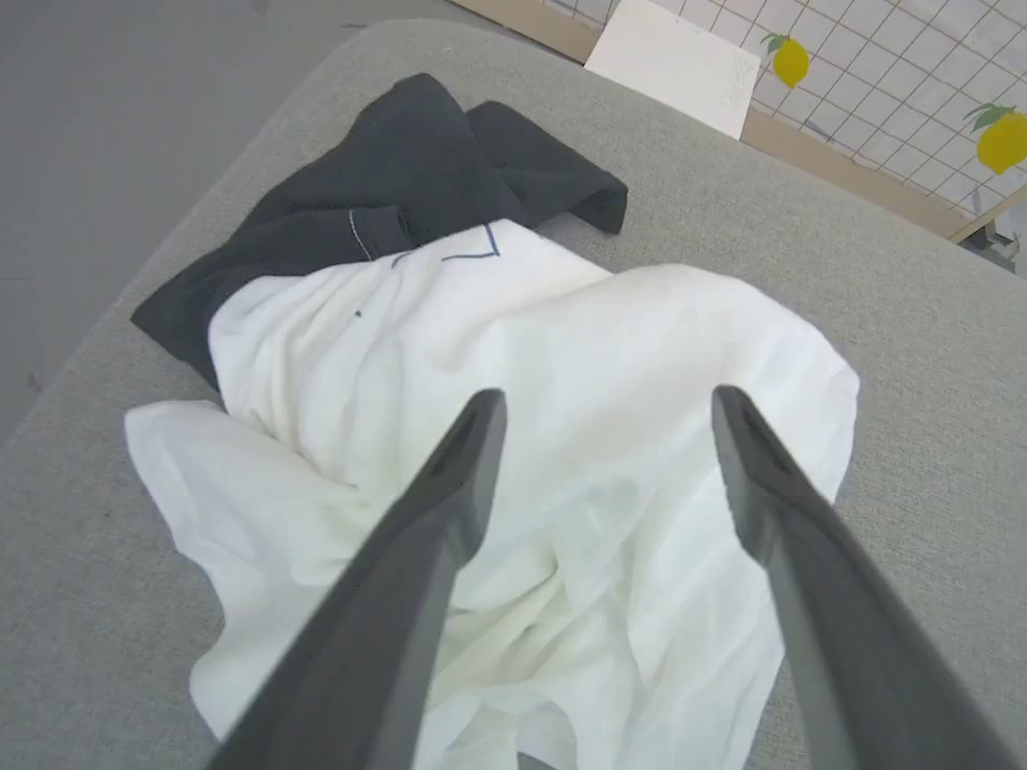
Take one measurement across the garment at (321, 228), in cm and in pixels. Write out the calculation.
Actual size ≈ 21.6 cm
Edges: (153, 293), (555, 139)
Size in the image = sqrt((555 - 153)^2 + (293 - 139)^2) = 430 px
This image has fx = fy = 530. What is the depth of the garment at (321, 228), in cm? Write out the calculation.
Distance from the camera = focal length * actual size / size in the image = 530 * 21.6 / 430 = 26.6 cm
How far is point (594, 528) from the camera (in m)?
0.167
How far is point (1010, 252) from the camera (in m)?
0.987
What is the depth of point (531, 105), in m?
0.328
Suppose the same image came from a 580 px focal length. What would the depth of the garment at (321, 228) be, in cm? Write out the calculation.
Distance from the camera = focal length * actual size / size in the image = 580 * 21.6 / 430 = 29.1 cm
